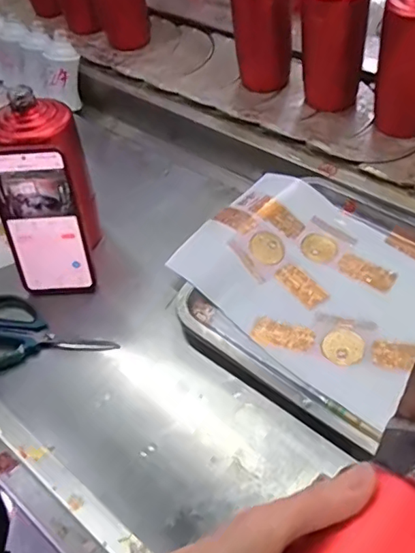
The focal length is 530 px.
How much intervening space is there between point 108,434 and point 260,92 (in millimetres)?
545

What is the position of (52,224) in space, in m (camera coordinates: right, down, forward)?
(-0.159, -0.053, 0.539)

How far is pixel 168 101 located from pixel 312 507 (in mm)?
683

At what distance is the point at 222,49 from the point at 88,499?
2.447 ft

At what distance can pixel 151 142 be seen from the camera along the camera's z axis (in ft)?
2.523

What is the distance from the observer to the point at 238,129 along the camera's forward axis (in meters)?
0.748

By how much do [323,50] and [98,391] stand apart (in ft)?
1.700

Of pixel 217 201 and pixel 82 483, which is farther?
pixel 217 201

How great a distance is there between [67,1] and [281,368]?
0.852m

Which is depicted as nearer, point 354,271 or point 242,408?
point 242,408

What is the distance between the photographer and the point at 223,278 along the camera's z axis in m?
0.561

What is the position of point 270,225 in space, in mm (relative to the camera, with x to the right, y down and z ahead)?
(72, -59, 603)

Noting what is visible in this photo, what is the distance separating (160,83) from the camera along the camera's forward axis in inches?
33.40

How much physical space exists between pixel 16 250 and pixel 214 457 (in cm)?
29.4

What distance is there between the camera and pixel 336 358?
0.502 metres

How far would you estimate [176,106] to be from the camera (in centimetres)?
80.1

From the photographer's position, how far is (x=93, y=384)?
0.512 m

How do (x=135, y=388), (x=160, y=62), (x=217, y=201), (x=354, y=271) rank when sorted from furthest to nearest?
1. (x=160, y=62)
2. (x=217, y=201)
3. (x=354, y=271)
4. (x=135, y=388)

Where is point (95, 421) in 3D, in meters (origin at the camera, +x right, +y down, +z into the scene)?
(-0.101, 0.131, 0.485)

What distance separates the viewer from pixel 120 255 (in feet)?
2.239

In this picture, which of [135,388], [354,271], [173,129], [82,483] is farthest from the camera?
[173,129]

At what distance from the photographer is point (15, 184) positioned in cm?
51.5

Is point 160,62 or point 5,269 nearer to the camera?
point 5,269
